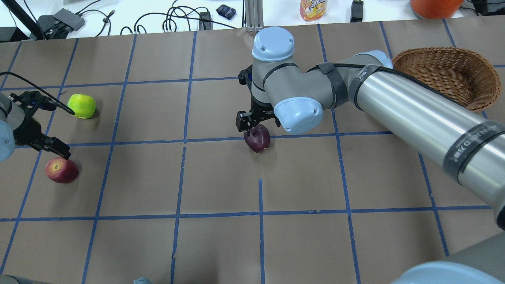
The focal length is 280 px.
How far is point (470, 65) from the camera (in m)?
0.906
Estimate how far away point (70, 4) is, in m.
1.309
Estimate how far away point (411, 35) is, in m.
1.022
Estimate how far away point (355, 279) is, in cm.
70.3
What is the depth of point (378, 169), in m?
0.823
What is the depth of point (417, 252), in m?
0.723
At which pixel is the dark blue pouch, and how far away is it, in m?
(227, 12), 1.209 m
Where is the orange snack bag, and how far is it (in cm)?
(309, 10), 114.4 cm
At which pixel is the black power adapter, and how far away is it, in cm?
(206, 21), 117.2 cm
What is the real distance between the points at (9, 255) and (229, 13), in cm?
114.2
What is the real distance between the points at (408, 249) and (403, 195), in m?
0.145
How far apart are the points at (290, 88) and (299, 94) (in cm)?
1.9
